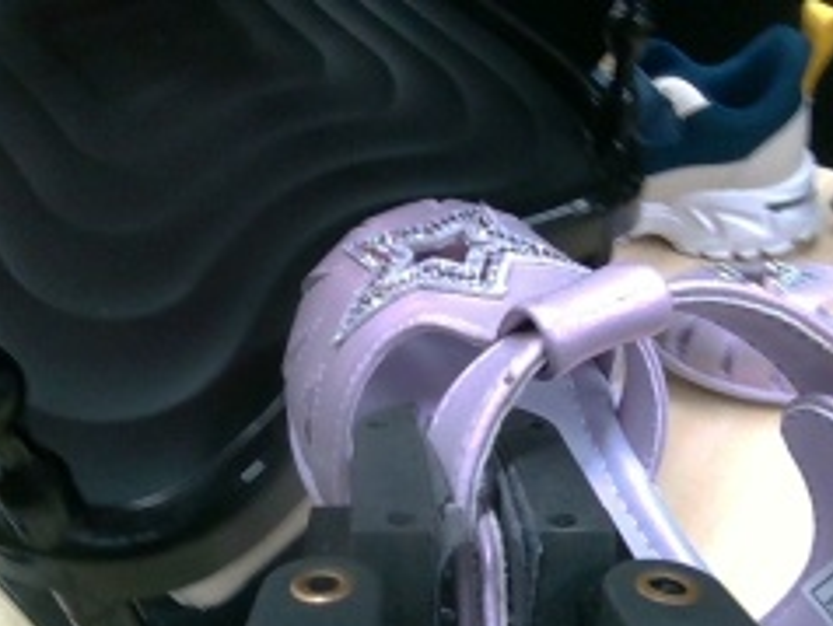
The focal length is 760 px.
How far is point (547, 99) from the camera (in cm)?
30.1
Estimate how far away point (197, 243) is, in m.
0.222
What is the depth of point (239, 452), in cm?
17.8
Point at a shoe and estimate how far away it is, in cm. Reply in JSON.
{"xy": [726, 201], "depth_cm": 39.5}
